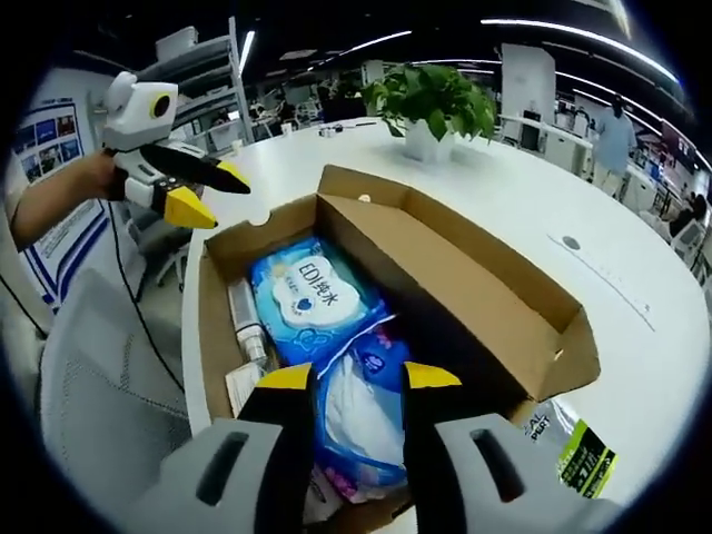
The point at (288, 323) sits 20.2 centimetres from the camera.
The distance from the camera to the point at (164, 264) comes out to 149.6 centimetres.
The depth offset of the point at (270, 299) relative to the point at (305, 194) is -26.6 centimetres.
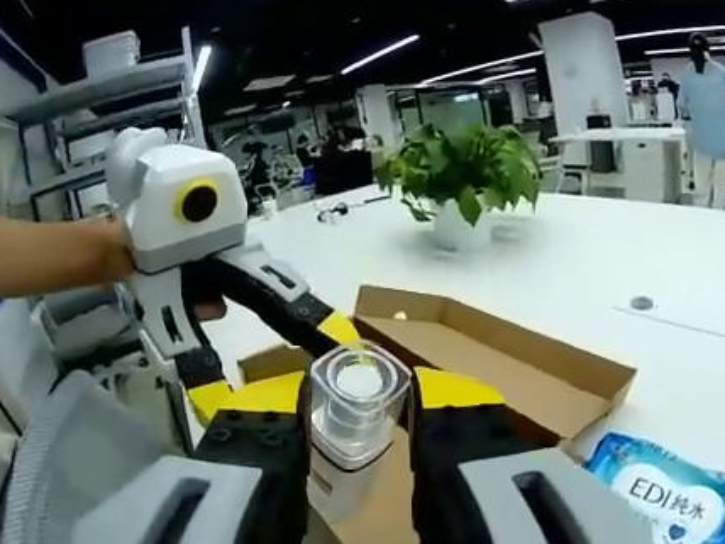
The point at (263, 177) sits 563.8 centimetres from the camera.
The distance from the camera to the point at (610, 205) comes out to 83.9 centimetres.
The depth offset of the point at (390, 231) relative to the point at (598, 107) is -296.6 centimetres.
